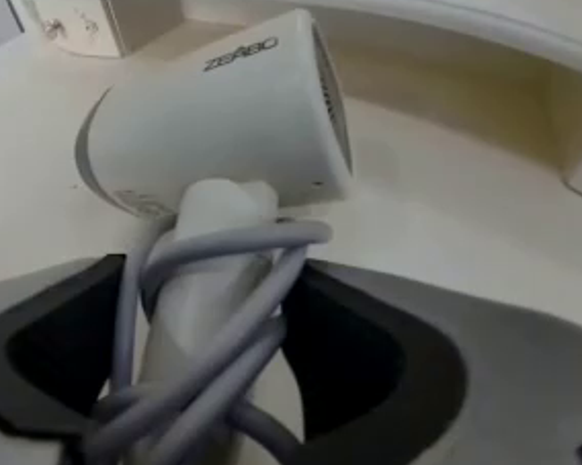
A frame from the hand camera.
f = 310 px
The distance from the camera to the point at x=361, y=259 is 16.2cm.
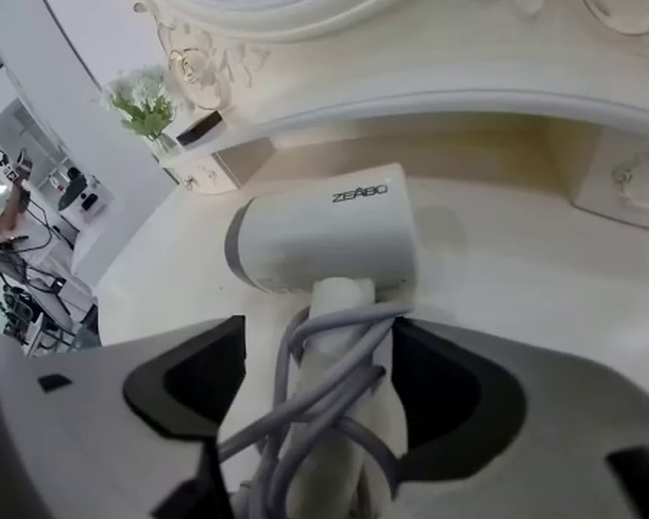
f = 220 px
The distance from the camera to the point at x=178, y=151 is 29.1cm.
